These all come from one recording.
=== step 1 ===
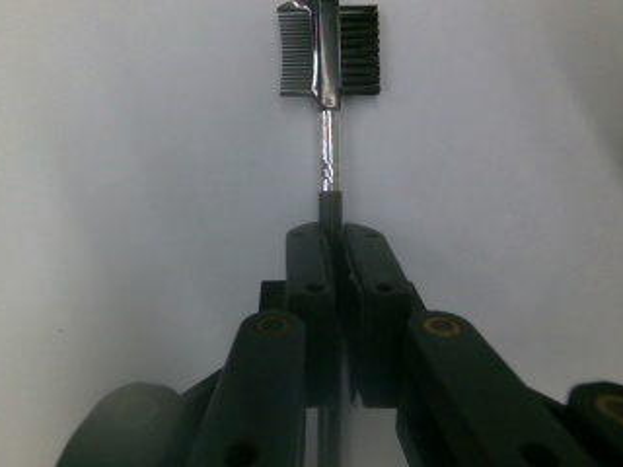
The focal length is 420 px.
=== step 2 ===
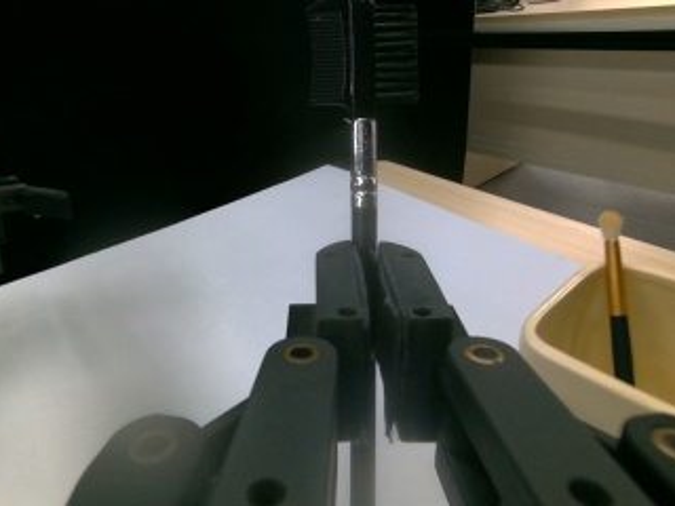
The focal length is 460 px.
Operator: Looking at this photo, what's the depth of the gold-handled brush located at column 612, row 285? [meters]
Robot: The depth is 0.215 m.
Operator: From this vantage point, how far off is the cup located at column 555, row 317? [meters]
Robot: About 0.209 m.
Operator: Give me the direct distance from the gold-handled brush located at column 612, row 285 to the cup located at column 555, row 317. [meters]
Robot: Somewhere around 0.033 m.
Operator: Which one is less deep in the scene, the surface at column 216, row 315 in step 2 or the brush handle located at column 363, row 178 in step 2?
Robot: the brush handle located at column 363, row 178 in step 2
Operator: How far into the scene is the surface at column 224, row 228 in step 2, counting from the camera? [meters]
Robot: Somewhere near 0.570 m.
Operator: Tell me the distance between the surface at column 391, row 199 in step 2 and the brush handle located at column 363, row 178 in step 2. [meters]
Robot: I'd say 0.492 m.
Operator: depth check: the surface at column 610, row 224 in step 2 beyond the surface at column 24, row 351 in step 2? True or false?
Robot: false
